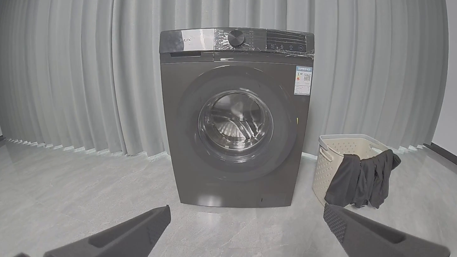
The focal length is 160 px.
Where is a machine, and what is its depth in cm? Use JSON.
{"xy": [236, 88], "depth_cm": 58.7}
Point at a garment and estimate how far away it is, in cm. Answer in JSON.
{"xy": [360, 181], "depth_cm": 66.3}
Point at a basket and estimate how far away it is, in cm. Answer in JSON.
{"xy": [326, 161], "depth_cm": 79.0}
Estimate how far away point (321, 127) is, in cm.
124.4
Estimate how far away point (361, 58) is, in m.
1.110
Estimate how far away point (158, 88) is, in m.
1.129
